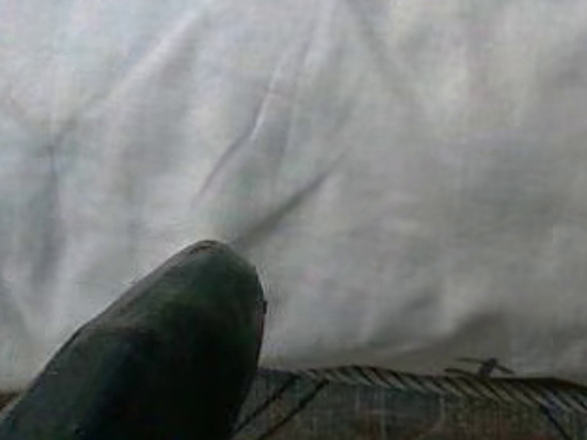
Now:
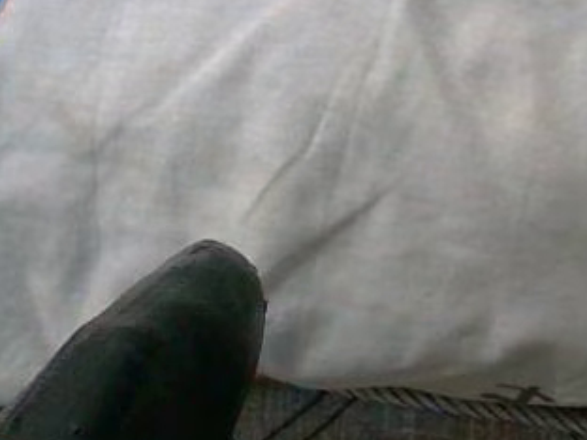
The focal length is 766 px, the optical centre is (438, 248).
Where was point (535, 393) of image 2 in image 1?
[494, 366]
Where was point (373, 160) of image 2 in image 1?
[316, 139]
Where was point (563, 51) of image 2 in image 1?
[495, 23]
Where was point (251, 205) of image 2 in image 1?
[200, 190]
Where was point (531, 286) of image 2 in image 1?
[477, 255]
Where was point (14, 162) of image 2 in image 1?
out of view
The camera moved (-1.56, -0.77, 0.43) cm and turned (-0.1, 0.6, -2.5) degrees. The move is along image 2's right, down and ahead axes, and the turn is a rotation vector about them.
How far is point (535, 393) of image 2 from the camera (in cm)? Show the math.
Match in image 1: (494, 366)
Lens distortion: small
Corrected for the turn = (494, 366) rotated by (0.1, -0.6, 2.5) degrees = (481, 367)
Disparity in x = 481 - 535 = -54 px
Pixels from centre = 481 - 438 = 43 px
Depth = (focal length * move right - pixels from centre * move ahead) / disparity = (766 * (-1.56) - 43 * 0.43) / (-54) = (-1194.96 - 18.49) / (-54) = -1213.45 / (-54) = 22.5 cm
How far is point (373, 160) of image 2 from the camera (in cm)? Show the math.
Match in image 1: (316, 139)
Lens distortion: small
Corrected for the turn = (316, 139) rotated by (0.1, -0.6, 2.5) degrees = (313, 132)
Disparity in x = 313 - 373 = -60 px
Pixels from centre = 313 - 438 = -125 px
Depth = (focal length * move right - pixels from centre * move ahead) / disparity = (766 * (-1.56) - (-125) * 0.43) / (-60) = (-1194.96 - (-53.75)) / (-60) = -1141.21 / (-60) = 19.0 cm
